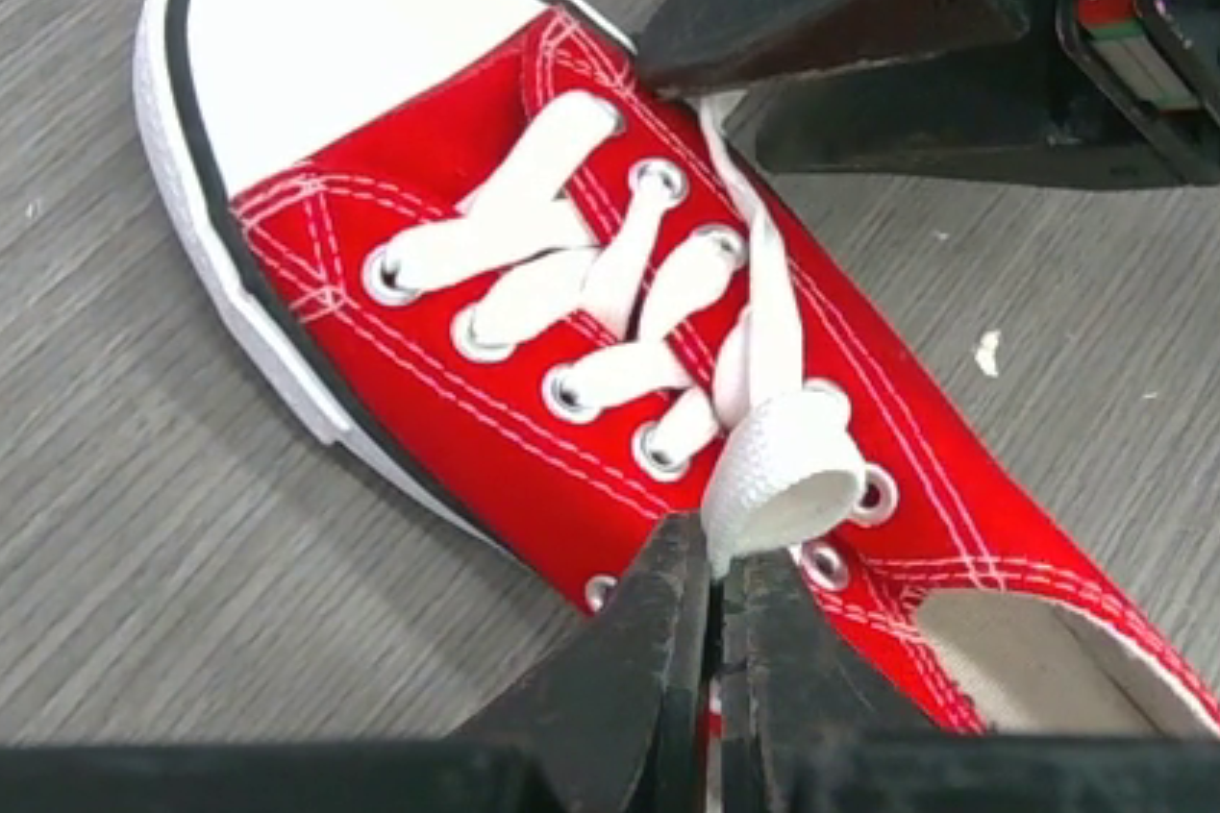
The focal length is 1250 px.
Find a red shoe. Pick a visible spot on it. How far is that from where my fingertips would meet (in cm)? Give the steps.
Where the fingertips would meet: at (704, 548), depth ≈ 14.9 cm
Red shoe: at (540, 312), depth ≈ 18.9 cm
Forward = object depth − fingertip depth = 18.9 − 14.9 = 4.0 cm
Right of the fingertips ≈ -2.6 cm
Down from the fingertips ≈ -3.1 cm
Total distance = √(forward² + right² + down²) = √(4.0² + (-2.6)² + (-3.1)²) = 5.7 cm
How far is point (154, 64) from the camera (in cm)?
19.0
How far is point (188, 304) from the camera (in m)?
0.224
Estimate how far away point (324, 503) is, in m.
0.218
